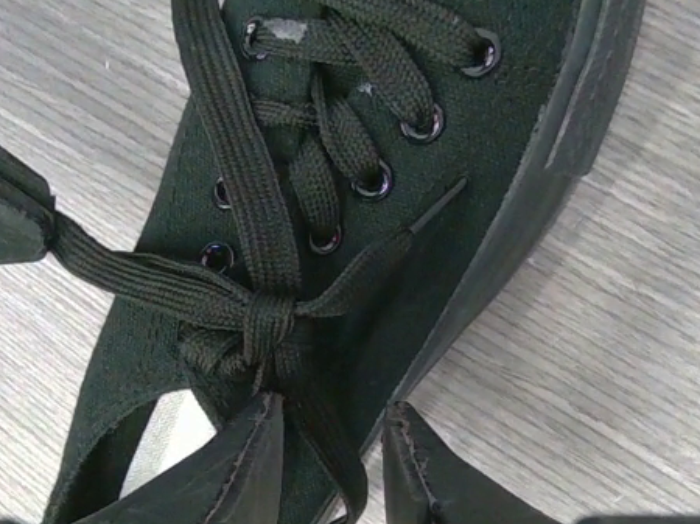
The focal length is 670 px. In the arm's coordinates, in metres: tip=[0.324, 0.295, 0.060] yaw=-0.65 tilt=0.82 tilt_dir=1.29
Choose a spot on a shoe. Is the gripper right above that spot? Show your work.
Shoe: pixel (405, 83)
Spot straight below the gripper: (329, 411)
Offset right in the image ≈ 0.016 m
Offset up in the image ≈ 0.069 m
Image right, in the arm's axes = (cos(yaw), sin(yaw)) = (cos(-0.65), sin(-0.65)) = (0.796, -0.605)
Image up, in the arm's axes = (-sin(yaw), cos(yaw)) = (0.605, 0.796)
Move = offset right × image right + offset up × image up = 0.016 × (0.796, -0.605) + 0.069 × (0.605, 0.796) = (0.054, 0.045) m
New position = tip + move = (0.324, 0.295) + (0.054, 0.045) = (0.378, 0.340) m
Distance to move = √(0.054² + 0.045²) = 0.070 m
Lined up (within 0.02 m)? 0.070 ≥ 0.02, so no
